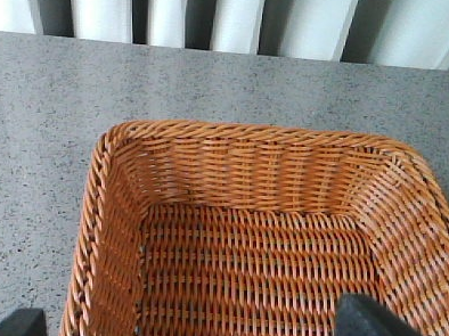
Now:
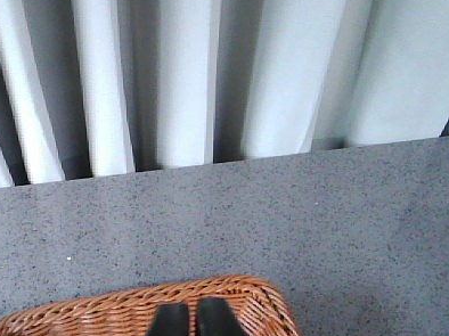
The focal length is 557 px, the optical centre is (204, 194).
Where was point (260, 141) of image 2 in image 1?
[395, 51]
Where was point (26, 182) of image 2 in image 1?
[145, 43]
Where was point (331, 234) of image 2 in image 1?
out of view
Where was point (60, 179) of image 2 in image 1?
[180, 46]
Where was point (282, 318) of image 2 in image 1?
[426, 181]
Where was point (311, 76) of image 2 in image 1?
out of view
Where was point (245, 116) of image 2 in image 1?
[387, 14]
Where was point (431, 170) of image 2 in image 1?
out of view
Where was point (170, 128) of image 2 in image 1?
[307, 8]
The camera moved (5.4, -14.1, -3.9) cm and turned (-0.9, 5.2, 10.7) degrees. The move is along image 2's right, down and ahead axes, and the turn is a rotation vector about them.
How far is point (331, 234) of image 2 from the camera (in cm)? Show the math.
Match in image 1: out of view, so can't triangulate
Estimated depth ~ 60.5 cm
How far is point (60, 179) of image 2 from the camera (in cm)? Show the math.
Match in image 1: (180, 46)
Lens distortion: small
With the camera's turn undone = (180, 46) rotated by (0.9, -5.2, -10.7) degrees = (101, 47)
Parallax in y = 47 - 179 = -132 px
Pixels from centre = 47 - 194 = -147 px
Depth = (focal length * move down - pixels from centre * move ahead) / parallax = (557 * (-14.1) - (-147) * (-3.9)) / (-132) = (-7853.7 - 573.3) / (-132) = -8427 / (-132) = 63.8 cm
